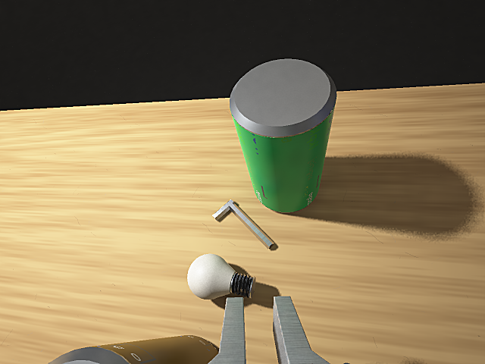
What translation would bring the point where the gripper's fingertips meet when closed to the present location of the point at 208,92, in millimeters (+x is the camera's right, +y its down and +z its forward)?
(-198, -562, 1245)

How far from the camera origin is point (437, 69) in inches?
46.09

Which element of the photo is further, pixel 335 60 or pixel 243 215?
pixel 335 60

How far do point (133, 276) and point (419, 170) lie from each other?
0.958 feet

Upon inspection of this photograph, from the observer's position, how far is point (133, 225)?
0.266 meters

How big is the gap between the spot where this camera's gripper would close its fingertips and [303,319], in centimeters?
8.8

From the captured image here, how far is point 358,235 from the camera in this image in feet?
0.725

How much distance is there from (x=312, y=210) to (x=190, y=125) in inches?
7.30

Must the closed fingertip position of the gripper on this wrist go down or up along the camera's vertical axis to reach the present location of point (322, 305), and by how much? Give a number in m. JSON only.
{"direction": "down", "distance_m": 0.029}

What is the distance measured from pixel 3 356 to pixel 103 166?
0.660 feet

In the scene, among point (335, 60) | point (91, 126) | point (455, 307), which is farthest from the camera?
point (335, 60)

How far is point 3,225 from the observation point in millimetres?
297

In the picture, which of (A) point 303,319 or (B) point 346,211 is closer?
(A) point 303,319

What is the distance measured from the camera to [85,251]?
0.261 m

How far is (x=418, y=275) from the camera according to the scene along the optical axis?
0.652 feet

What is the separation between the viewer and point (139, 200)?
0.280m

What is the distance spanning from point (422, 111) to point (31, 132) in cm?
52.0

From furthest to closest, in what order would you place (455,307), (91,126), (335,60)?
1. (335,60)
2. (91,126)
3. (455,307)

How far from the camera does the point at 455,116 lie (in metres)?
0.262

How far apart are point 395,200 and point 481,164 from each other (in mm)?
88

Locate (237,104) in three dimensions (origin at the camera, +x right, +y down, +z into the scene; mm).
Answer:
(-3, -48, 153)

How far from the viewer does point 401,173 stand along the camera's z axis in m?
0.241

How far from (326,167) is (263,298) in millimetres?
141

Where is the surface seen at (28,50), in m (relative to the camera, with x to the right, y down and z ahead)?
(-1.693, -1.044, 1.987)

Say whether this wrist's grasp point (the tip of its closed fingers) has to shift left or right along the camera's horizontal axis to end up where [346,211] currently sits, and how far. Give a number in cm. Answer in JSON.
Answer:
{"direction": "right", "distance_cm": 8.8}

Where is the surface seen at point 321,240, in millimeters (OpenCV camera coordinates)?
(70, 52, 225)
